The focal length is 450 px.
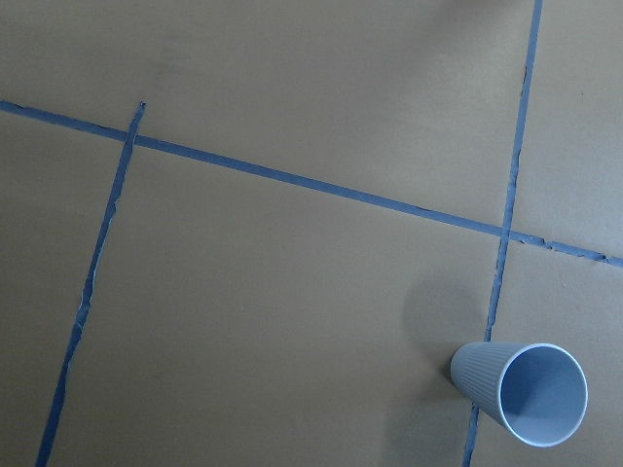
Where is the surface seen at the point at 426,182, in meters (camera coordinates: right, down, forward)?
(0.122, -0.057, 0.483)

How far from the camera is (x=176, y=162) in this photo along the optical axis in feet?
1.438

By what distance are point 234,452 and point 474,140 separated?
404 mm

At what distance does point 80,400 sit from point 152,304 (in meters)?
0.104

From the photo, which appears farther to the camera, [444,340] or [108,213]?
[444,340]

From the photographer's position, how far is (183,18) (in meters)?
0.453

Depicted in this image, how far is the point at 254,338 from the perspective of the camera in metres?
0.436

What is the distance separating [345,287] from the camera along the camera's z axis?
1.498 feet

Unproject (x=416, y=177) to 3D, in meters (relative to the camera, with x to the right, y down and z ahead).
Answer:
(0.111, -0.062, 0.481)

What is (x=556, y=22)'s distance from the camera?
1.741ft

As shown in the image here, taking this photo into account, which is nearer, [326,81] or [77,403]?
[77,403]

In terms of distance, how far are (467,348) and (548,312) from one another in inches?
4.43

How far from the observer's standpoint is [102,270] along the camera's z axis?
0.418m

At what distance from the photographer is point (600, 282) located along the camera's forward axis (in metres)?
0.509

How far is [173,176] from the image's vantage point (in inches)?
17.20

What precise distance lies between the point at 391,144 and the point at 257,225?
0.166 m

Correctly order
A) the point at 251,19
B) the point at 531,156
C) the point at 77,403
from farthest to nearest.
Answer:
the point at 531,156 > the point at 251,19 > the point at 77,403

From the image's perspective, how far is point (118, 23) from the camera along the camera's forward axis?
1.446 ft

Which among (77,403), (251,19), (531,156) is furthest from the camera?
(531,156)

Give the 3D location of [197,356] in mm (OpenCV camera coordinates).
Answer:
(-108, 113, 425)

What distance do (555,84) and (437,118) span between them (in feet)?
0.511

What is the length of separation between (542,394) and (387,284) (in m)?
0.172
